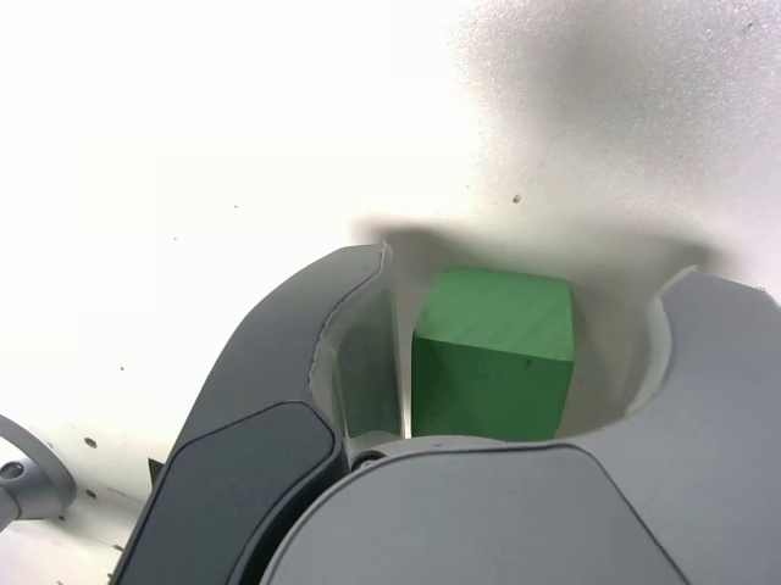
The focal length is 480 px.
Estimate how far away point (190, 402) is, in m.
0.23
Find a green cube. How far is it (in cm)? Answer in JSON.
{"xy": [496, 352], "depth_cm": 11.7}
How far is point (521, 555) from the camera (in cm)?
4.9
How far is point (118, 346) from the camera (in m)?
0.23
